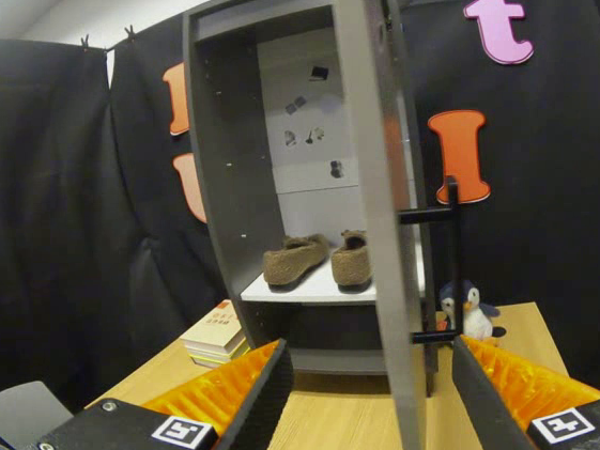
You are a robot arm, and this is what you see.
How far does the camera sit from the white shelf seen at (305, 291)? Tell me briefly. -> That's 62.3 cm.
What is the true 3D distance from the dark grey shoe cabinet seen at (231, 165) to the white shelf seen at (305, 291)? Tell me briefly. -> It comes to 31.4 cm.
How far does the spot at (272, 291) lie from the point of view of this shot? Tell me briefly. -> Close to 64.1 cm.
